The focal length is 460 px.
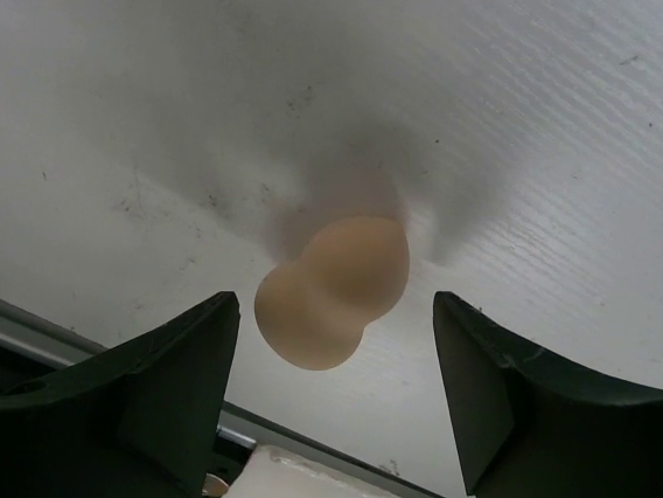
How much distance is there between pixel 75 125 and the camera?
15.0 centimetres

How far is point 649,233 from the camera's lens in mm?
135

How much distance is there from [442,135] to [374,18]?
0.036m

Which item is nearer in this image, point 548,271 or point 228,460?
point 548,271

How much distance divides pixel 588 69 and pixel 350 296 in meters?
0.088

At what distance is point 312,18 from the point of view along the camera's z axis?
11.7cm

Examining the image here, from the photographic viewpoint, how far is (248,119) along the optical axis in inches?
5.41

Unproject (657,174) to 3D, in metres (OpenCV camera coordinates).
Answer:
(0.092, -0.021, 0.124)

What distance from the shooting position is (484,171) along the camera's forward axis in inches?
5.24

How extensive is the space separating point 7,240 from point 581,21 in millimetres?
215

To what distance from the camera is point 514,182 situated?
5.26 inches

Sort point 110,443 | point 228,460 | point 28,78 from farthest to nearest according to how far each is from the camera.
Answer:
point 228,460, point 28,78, point 110,443

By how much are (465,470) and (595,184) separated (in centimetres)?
8.7

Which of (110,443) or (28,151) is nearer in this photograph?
(110,443)

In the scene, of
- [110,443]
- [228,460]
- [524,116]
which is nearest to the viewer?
[110,443]

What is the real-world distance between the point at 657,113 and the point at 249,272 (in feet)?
0.455

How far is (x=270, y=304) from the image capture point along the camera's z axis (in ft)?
0.485

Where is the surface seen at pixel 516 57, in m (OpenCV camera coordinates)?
(0.047, -0.048, 0.113)

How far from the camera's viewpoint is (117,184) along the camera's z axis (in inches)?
6.35

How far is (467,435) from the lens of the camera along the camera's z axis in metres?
0.106

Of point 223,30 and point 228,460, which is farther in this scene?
point 228,460

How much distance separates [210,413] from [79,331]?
130 millimetres

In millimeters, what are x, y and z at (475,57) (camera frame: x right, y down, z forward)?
(37, -49, 115)
